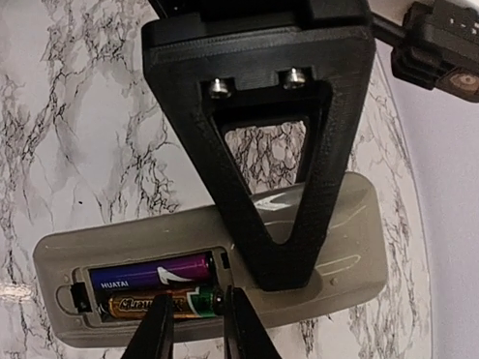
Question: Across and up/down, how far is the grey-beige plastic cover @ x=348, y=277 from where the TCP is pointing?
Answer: Right: 0.05 metres / up: 0.00 metres

